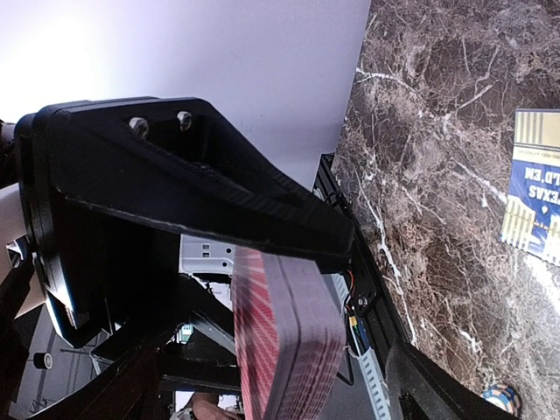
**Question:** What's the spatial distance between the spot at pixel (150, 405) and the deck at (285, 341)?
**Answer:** Approx. 70 millimeters

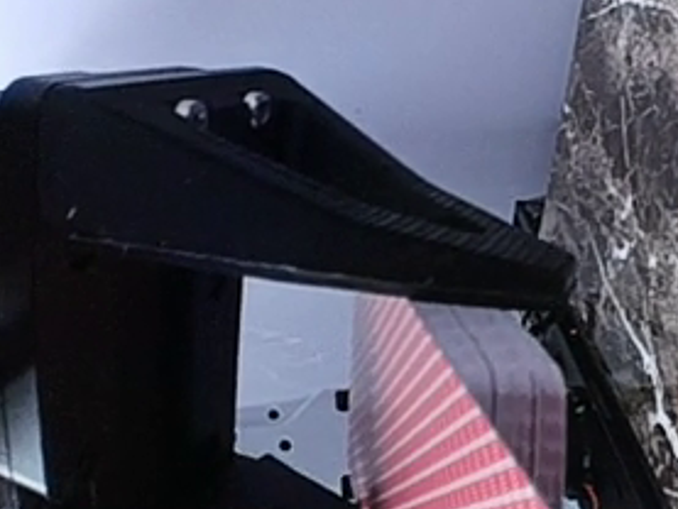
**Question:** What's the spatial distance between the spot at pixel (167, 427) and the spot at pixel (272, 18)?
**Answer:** Approx. 424 millimeters

